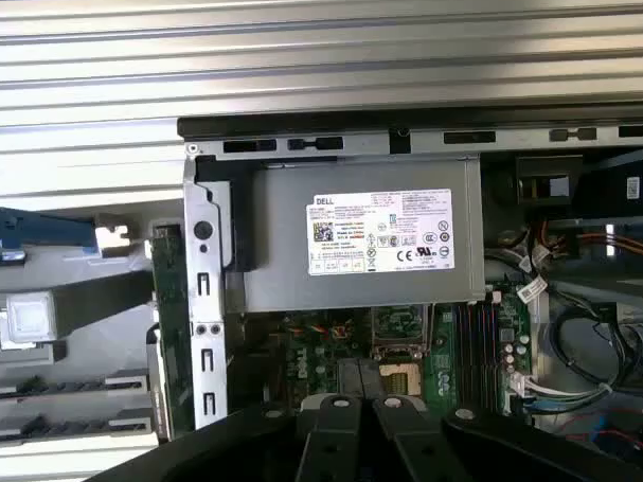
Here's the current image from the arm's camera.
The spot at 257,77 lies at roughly 37.7 centimetres from the camera.
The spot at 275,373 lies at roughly 25.0 centimetres from the camera.
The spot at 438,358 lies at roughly 36.5 centimetres from the camera.
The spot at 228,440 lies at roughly 9.4 centimetres from the camera.
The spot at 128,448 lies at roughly 38.1 centimetres from the camera.
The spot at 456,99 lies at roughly 37.2 centimetres from the camera.
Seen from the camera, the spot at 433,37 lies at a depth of 37.2 centimetres.
